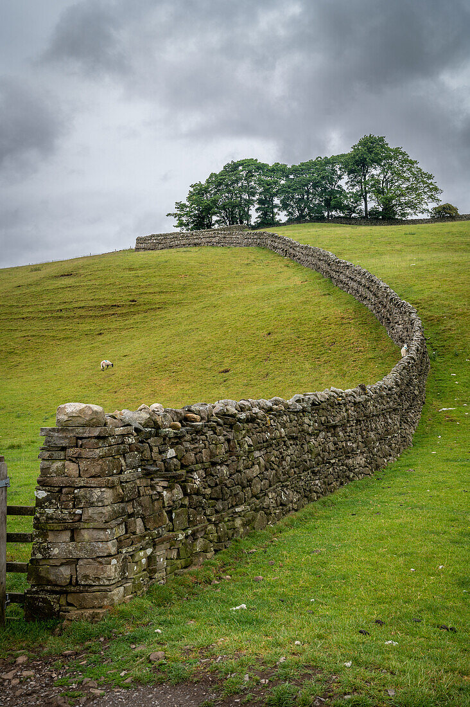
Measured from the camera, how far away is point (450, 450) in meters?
17.5

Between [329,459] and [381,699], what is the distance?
9.53m

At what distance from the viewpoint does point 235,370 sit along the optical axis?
2698 centimetres

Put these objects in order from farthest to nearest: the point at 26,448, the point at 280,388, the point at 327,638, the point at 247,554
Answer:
1. the point at 280,388
2. the point at 26,448
3. the point at 247,554
4. the point at 327,638

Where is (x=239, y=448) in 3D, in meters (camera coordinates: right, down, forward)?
(0.10, 1.90, 10.14)

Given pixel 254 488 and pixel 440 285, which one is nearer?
pixel 254 488

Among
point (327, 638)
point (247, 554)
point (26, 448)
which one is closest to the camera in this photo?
point (327, 638)

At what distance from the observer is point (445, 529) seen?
1013 cm

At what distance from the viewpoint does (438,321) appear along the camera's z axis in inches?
1120

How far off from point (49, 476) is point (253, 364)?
20774mm

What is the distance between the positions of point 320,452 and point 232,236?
52.3 m

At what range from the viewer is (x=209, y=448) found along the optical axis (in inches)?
364

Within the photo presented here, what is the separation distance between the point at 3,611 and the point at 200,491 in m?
3.43

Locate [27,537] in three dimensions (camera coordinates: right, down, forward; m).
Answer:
(-2.86, 2.54, 6.99)

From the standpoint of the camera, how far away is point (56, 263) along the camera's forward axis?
64438mm

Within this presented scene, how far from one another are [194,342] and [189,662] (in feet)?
90.2

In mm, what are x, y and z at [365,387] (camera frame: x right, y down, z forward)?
(4441, 1151, 17266)

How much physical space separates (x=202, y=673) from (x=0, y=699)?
6.87 feet

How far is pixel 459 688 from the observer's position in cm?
488

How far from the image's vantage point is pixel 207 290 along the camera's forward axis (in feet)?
146

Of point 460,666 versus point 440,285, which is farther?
point 440,285

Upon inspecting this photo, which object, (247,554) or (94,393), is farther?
(94,393)

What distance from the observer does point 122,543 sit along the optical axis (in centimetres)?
699
